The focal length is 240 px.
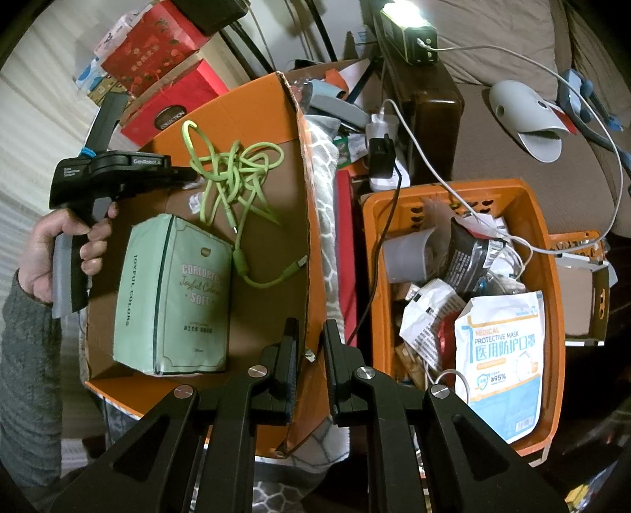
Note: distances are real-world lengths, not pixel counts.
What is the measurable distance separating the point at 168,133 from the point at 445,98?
0.36m

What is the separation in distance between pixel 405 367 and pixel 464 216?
0.20 meters

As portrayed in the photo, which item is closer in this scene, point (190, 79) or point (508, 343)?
point (508, 343)

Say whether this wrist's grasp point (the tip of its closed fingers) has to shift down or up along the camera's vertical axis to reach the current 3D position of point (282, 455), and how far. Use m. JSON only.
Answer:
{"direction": "down", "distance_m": 0.049}

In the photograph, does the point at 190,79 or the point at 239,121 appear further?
the point at 190,79

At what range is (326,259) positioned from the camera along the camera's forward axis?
20.8 cm

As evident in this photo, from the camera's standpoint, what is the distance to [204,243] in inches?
7.53

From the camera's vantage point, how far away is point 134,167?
160 millimetres

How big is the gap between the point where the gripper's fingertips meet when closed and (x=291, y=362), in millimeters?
46

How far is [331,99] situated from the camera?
457 millimetres

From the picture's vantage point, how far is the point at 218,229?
10.14 inches

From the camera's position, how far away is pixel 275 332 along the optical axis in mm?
198

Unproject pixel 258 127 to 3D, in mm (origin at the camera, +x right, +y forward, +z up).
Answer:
(-59, 243, 154)

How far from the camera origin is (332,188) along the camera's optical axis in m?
0.26

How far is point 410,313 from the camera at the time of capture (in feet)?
0.76

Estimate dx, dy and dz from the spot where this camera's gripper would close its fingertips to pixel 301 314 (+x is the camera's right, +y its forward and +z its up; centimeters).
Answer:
(-0.7, 6.4, -0.5)

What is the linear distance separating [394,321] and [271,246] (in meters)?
0.17

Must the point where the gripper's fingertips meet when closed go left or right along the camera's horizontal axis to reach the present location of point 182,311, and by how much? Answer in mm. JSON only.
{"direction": "left", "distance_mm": 95}

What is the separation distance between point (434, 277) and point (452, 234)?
5.5 cm

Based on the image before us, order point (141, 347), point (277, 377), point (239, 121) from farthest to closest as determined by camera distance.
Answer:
1. point (239, 121)
2. point (141, 347)
3. point (277, 377)

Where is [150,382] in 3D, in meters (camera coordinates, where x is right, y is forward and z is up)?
(-0.166, 0.191, -0.126)

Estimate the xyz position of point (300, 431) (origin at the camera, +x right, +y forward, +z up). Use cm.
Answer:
(-0.4, 9.7, -8.2)

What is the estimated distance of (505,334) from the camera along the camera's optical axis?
179mm

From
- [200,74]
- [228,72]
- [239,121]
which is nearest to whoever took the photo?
[239,121]

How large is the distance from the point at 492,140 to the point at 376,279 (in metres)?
0.43

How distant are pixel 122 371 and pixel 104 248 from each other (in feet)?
0.47

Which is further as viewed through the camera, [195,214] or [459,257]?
[195,214]
